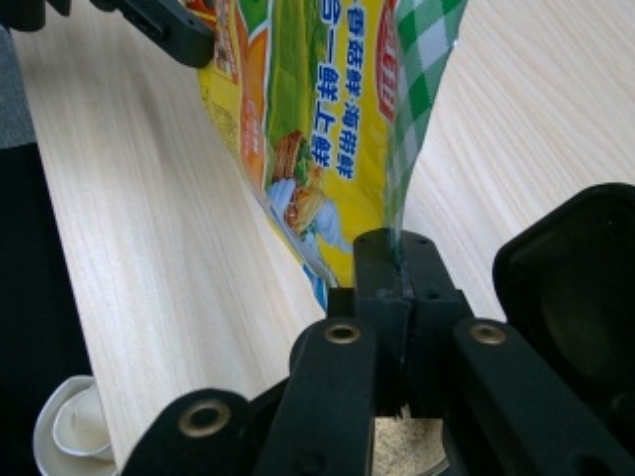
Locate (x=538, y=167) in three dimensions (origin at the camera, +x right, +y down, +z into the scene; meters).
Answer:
(0.155, -0.049, 0.289)

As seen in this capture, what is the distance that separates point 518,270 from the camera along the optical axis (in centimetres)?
15.1

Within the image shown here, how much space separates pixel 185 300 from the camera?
248mm

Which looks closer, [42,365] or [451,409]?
[451,409]

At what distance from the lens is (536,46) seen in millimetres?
329

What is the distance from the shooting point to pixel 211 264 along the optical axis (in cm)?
25.6

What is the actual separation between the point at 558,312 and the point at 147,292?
0.682 ft

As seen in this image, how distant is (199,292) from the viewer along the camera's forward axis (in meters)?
0.250

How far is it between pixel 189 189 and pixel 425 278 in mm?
216

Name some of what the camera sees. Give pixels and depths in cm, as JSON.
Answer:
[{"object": "black cap", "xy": [610, 298], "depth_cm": 11.7}]

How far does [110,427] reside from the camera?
8.83 inches

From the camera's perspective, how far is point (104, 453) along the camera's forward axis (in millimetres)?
358

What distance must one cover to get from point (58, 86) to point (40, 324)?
17.6 centimetres

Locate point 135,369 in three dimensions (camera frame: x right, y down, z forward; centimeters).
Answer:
(-9.5, 7.0, 23.4)

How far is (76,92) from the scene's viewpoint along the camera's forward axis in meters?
0.296

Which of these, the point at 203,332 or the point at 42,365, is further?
the point at 42,365

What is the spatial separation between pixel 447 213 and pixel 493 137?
2.82 inches

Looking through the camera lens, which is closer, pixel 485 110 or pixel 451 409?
pixel 451 409
